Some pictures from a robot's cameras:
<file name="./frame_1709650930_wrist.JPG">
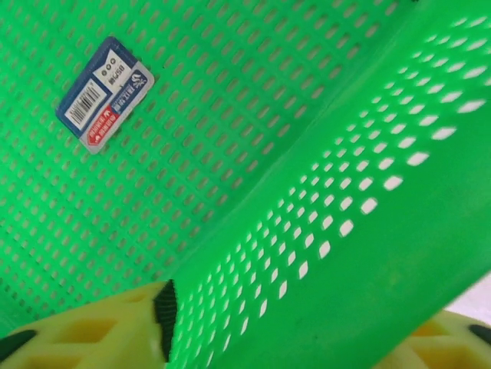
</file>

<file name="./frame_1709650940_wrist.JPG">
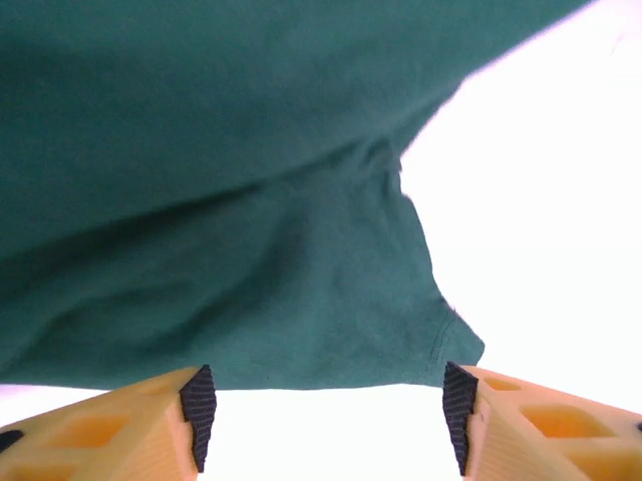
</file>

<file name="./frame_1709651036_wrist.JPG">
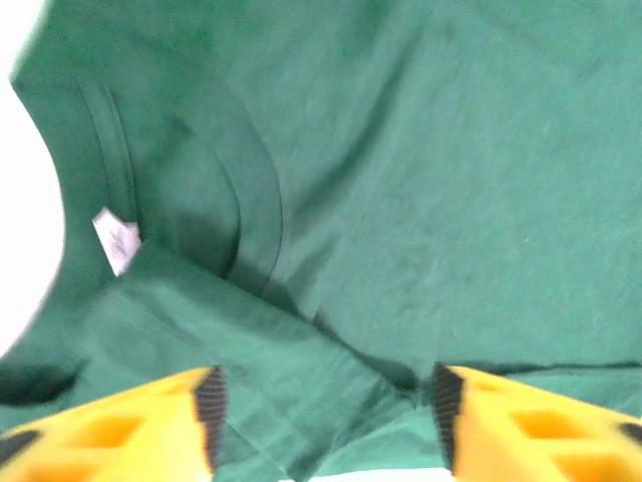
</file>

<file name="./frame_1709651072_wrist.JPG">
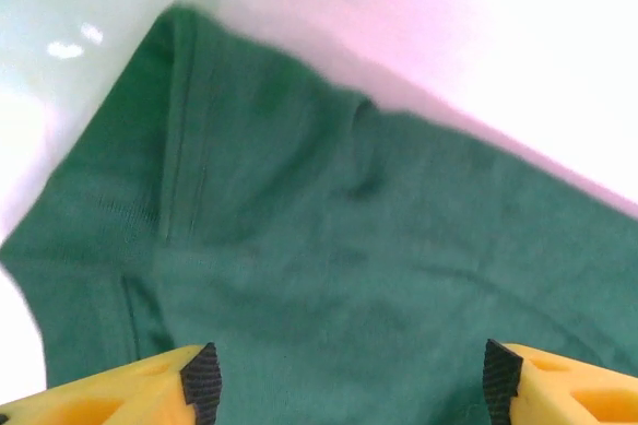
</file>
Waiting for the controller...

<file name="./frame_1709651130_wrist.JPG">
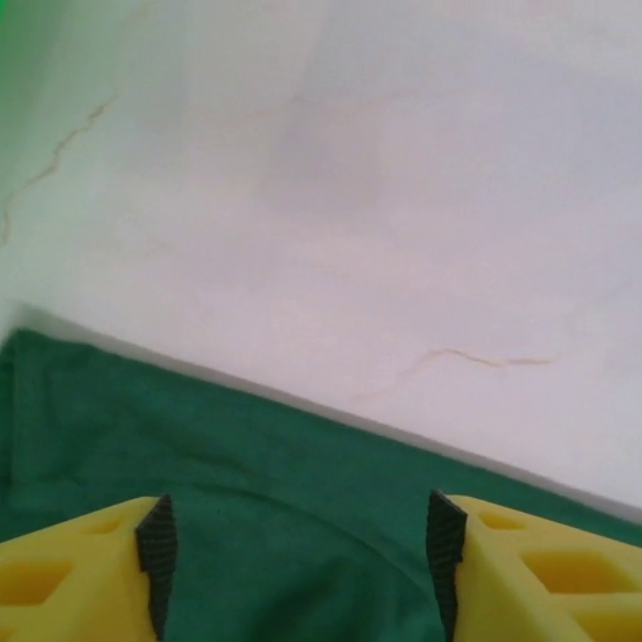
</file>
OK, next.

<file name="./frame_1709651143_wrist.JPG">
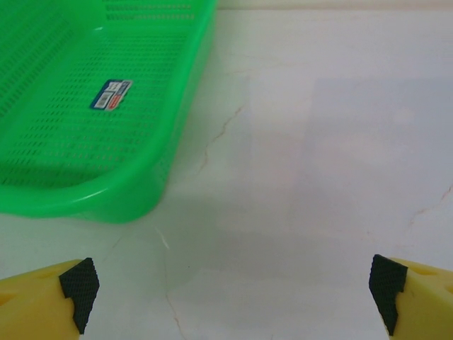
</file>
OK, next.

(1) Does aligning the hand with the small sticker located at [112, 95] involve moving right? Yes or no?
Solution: no
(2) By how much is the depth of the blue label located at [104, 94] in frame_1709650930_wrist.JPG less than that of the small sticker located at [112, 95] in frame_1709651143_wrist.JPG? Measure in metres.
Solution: 0.163m
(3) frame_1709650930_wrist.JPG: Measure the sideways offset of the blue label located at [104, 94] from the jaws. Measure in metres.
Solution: left by 0.082m
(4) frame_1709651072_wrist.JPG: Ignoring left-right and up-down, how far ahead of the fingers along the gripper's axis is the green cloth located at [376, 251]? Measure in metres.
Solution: 0.061m
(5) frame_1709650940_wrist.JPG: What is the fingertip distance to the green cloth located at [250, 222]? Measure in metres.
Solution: 0.067m
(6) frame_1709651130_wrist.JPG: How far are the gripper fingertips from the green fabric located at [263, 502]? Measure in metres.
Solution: 0.165m
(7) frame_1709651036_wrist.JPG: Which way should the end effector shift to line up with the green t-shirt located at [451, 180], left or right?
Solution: right
